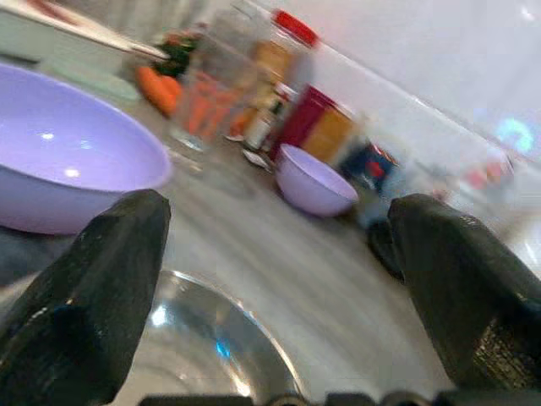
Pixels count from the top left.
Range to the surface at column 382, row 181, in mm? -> Looks like 562 millimeters.
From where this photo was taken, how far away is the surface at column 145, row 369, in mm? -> It's about 161 millimeters away.
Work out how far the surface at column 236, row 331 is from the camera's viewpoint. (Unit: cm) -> Roughly 18.7 centimeters.
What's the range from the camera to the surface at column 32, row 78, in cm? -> It's roughly 24.0 centimeters from the lens.
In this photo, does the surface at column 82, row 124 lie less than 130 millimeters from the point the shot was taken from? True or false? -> False
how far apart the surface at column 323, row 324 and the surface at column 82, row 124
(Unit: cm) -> That's roughly 25.1 centimeters.
